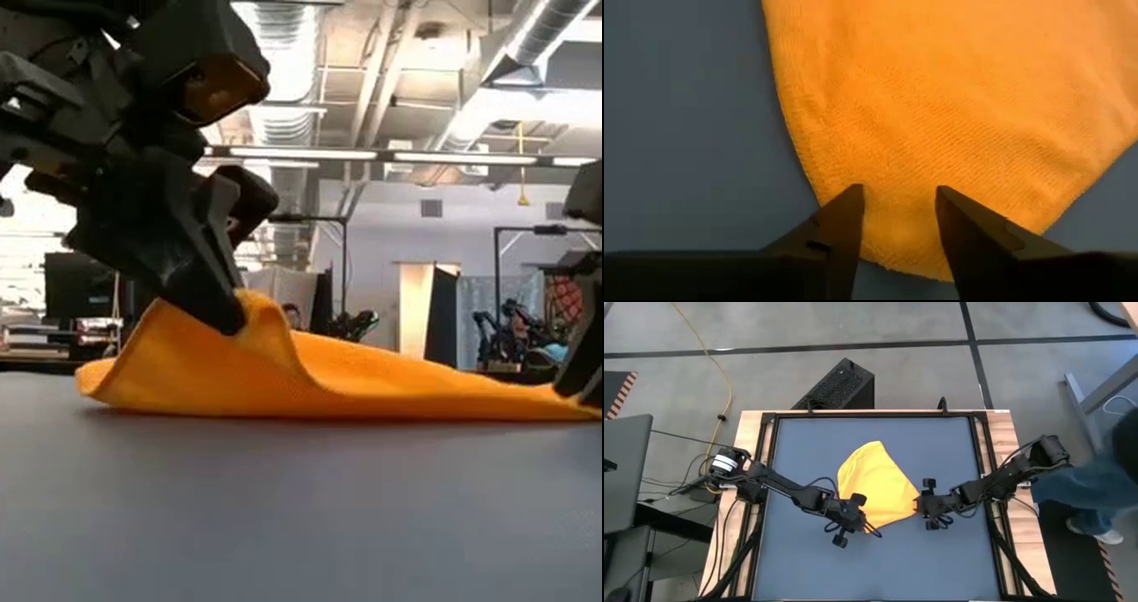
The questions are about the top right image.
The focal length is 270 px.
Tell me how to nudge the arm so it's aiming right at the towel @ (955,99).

Right: 3.3 cm, up: 3.1 cm.

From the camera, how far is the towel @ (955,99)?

Approx. 14.4 cm.

